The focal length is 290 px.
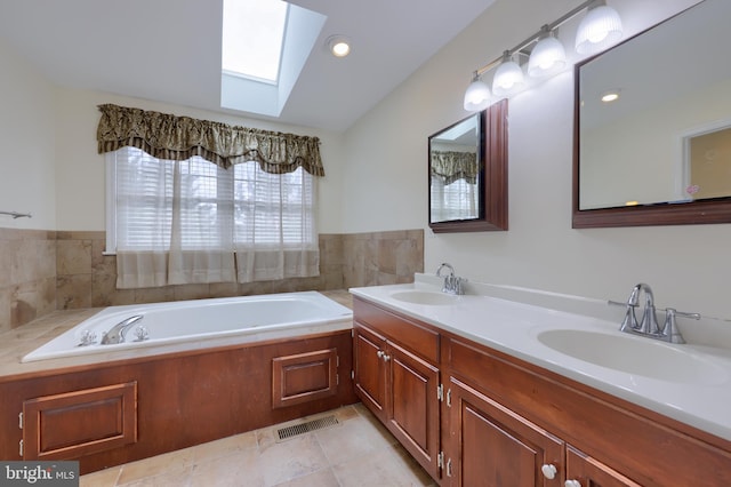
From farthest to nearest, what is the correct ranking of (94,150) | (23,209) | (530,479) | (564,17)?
(94,150) > (23,209) > (564,17) > (530,479)

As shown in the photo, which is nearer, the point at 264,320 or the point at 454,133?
the point at 454,133

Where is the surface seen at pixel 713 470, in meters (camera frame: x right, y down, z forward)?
(0.65, 0.42, 0.54)

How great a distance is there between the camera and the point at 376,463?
1544 mm

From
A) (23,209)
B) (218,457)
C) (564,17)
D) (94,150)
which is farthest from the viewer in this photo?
(94,150)

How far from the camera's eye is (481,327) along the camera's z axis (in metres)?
1.10

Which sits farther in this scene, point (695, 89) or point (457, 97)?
point (457, 97)

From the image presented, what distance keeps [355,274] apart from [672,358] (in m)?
2.49

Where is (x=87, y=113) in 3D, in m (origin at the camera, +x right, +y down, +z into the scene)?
(-2.37, -1.10, 2.46)

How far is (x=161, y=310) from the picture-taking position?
2.45m

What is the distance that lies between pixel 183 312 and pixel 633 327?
2.94m

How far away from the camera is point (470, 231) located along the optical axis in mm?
1716

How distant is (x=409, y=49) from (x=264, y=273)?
238 centimetres

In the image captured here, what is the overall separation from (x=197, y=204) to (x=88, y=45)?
4.21 feet

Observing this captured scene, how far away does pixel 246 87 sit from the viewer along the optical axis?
2789 mm

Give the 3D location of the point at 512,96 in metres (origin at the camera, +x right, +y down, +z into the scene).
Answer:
(0.76, -0.76, 1.50)

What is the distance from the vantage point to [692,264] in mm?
937

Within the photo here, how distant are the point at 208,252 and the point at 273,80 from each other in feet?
5.90

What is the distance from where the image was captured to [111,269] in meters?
2.53

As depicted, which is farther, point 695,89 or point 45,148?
point 45,148

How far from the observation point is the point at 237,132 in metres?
2.91

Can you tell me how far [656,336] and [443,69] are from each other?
181 cm

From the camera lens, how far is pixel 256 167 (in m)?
3.00
